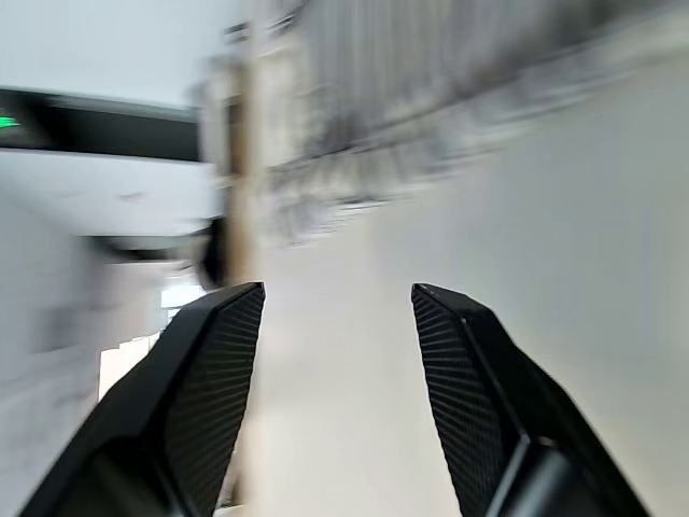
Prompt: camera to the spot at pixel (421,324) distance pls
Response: 93 millimeters

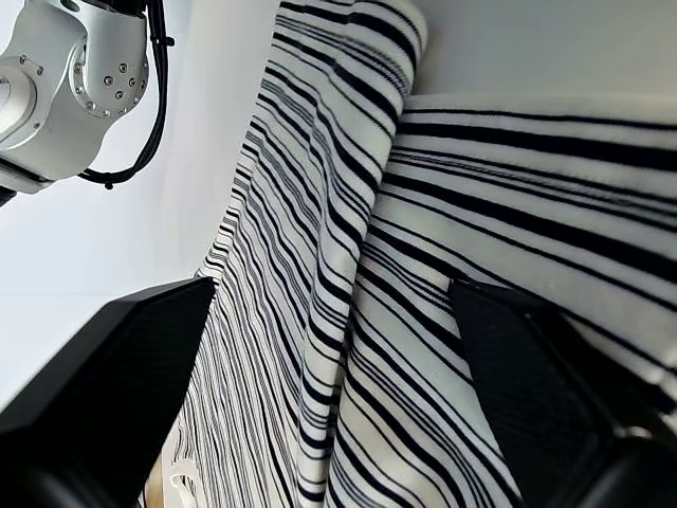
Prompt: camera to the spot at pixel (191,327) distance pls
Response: 87 millimeters

